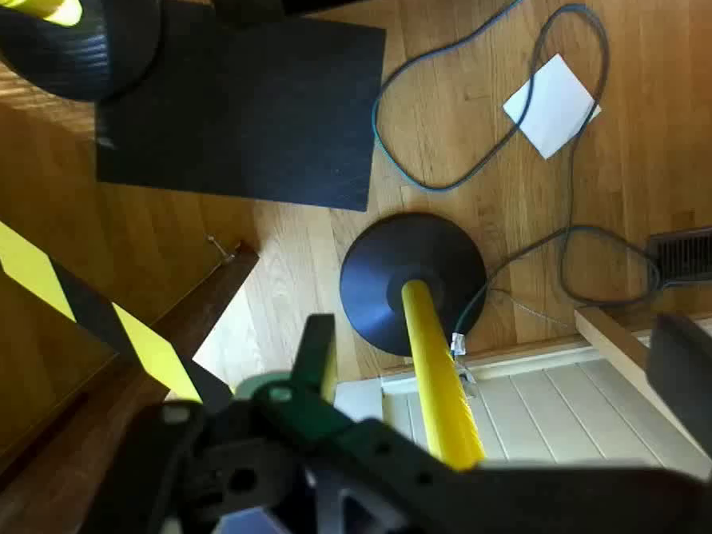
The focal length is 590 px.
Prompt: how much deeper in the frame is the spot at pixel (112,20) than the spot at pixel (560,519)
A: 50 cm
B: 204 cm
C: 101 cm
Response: C

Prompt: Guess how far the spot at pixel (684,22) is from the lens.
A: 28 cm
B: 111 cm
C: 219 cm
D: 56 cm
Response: B

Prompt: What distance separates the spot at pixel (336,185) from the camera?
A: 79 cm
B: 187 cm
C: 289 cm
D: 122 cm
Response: D

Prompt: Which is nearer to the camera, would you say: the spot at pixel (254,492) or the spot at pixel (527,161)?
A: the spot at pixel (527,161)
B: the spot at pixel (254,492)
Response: B

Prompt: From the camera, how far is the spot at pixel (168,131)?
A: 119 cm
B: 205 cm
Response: A

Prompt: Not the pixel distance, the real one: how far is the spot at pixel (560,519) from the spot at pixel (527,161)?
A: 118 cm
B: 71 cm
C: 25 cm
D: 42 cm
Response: A

